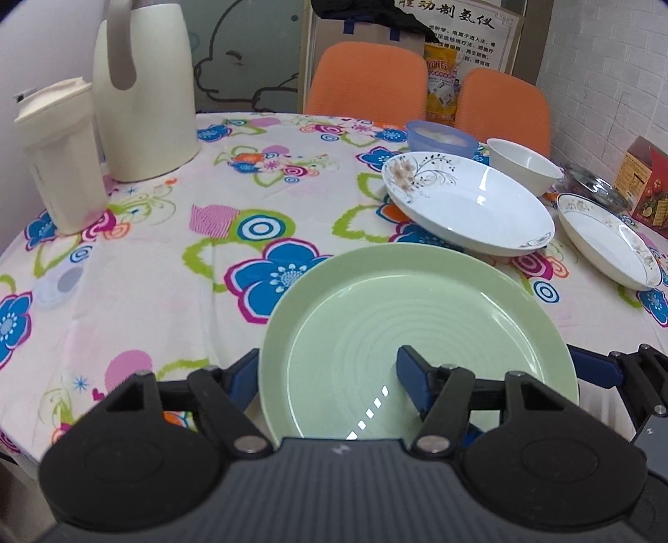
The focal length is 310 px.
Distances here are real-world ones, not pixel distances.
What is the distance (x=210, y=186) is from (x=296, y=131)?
0.20 metres

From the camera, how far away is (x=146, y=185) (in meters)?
0.29

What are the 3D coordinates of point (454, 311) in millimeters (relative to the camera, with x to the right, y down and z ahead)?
(65, 20, 178)

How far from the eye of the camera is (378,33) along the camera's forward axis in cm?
89.8

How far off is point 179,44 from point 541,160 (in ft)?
1.63

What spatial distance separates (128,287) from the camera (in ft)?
0.60

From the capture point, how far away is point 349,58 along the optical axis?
77.2 centimetres

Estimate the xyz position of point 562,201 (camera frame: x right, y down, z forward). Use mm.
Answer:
(274, -95, 313)

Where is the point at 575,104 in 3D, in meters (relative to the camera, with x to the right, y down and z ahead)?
(0.876, -0.657, 0.795)

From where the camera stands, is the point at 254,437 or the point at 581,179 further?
the point at 581,179

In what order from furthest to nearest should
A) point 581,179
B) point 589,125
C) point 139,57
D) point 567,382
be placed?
point 589,125 > point 581,179 > point 139,57 > point 567,382

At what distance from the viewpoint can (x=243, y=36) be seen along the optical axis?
1082 mm

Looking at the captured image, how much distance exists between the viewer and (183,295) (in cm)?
18.6

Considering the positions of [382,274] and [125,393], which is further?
[382,274]

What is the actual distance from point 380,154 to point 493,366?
0.32m

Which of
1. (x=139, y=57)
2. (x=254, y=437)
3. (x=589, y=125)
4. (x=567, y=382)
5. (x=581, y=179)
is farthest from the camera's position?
(x=589, y=125)

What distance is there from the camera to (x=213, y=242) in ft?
0.74

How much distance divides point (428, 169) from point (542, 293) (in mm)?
187

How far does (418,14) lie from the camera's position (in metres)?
0.94

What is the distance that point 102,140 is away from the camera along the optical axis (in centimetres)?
25.3

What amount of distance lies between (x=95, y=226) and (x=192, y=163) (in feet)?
0.48

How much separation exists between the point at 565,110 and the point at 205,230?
4.351ft

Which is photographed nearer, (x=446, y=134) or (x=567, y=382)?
(x=567, y=382)
